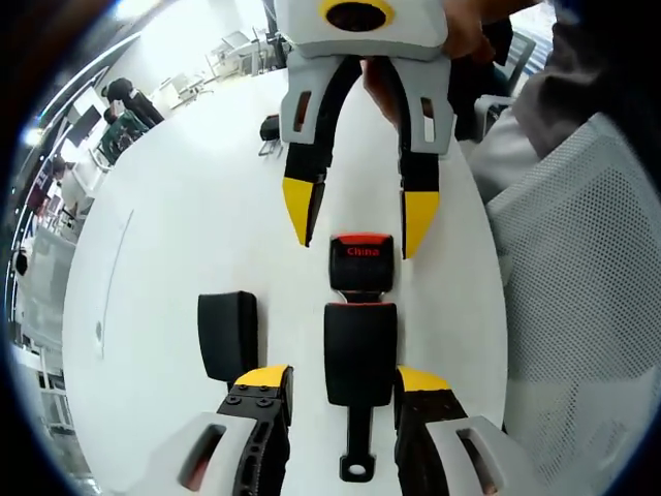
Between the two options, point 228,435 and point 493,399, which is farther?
point 493,399

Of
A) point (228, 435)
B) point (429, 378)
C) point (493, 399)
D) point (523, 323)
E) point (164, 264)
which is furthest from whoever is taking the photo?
point (164, 264)

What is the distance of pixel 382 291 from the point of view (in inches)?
6.48

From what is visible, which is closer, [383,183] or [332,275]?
[332,275]

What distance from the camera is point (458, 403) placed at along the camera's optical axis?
0.062 m

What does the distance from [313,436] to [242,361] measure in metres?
0.089

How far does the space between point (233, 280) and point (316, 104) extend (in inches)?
6.83

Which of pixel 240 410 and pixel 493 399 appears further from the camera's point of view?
pixel 493 399

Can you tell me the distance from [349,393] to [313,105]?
0.612 feet

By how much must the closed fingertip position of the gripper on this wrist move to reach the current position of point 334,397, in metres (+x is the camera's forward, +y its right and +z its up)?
(0.022, -0.008, -0.038)

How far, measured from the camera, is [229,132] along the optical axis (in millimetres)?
307

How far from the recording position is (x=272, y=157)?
10.16 inches

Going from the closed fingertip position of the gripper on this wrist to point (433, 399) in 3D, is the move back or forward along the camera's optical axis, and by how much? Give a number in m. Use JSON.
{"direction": "back", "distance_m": 0.047}

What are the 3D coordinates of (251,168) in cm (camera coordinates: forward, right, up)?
(25.6, -11.8, 12.5)

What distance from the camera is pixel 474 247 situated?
18.5cm

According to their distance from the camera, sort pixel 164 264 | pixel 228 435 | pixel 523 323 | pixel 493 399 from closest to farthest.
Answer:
pixel 228 435
pixel 493 399
pixel 523 323
pixel 164 264

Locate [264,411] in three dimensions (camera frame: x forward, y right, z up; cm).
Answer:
(6.3, -2.7, -5.4)

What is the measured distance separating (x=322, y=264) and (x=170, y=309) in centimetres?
19.2

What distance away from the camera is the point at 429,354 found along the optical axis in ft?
0.519

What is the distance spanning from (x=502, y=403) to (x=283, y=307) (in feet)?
0.741

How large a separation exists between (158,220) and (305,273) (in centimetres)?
27.6

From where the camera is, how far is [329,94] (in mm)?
100

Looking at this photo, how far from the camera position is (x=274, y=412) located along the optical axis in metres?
0.063

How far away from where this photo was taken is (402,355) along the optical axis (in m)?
0.161

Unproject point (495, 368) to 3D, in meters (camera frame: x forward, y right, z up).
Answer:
(0.143, 0.138, -0.094)

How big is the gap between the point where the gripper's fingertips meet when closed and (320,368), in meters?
0.060

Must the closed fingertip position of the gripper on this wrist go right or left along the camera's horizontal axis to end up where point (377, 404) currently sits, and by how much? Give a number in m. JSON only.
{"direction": "right", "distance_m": 0.023}
